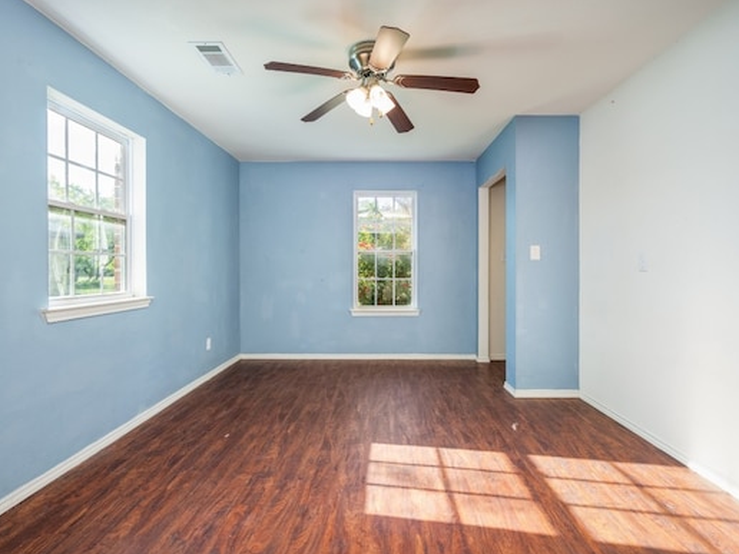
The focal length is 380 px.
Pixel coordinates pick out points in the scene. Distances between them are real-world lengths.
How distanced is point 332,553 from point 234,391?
2.52 m

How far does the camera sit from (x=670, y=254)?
2.44 m

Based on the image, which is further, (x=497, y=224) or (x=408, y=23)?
(x=497, y=224)

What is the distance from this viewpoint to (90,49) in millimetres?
2470

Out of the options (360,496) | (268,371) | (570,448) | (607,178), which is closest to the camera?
(360,496)

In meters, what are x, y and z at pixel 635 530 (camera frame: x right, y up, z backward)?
(1.23, -1.17, -1.77)

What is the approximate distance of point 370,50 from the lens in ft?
7.45

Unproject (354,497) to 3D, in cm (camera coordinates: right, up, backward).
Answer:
(-8, -116, -206)

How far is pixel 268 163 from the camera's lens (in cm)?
518

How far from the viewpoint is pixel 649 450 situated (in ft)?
8.31

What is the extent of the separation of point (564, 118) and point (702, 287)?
204 centimetres

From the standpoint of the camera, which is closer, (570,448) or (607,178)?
(570,448)

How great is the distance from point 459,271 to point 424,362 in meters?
1.29

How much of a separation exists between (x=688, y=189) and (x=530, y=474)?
196 cm

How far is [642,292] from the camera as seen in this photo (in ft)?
8.91

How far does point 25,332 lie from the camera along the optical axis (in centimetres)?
208

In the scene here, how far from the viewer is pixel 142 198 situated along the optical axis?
10.2 ft

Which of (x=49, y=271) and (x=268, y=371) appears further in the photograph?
(x=268, y=371)

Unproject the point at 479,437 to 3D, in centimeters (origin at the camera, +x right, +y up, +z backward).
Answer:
(79, -115, -277)

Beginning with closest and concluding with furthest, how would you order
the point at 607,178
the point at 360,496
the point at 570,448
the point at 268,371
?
1. the point at 360,496
2. the point at 570,448
3. the point at 607,178
4. the point at 268,371

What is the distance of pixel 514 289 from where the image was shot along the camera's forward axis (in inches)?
144

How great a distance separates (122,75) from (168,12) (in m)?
0.98

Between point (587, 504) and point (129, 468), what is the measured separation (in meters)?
2.59
